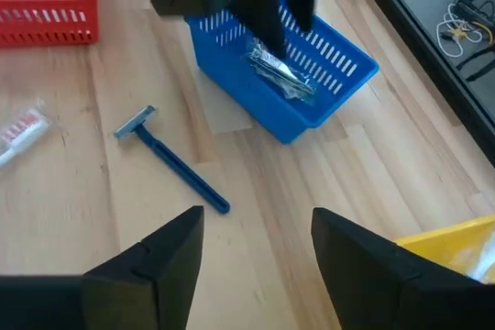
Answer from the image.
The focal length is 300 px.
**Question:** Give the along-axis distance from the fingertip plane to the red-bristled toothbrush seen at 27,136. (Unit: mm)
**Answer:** About 129 mm.

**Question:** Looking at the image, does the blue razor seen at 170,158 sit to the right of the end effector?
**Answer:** No

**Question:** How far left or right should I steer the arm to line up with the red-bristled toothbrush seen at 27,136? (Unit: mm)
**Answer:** It comes to 176 mm to the left.

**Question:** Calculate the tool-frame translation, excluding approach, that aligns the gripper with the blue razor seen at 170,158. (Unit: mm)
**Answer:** Move 66 mm to the left and 26 mm down.

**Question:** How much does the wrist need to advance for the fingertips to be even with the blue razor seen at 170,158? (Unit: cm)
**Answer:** 14.0 cm from the fingertips.

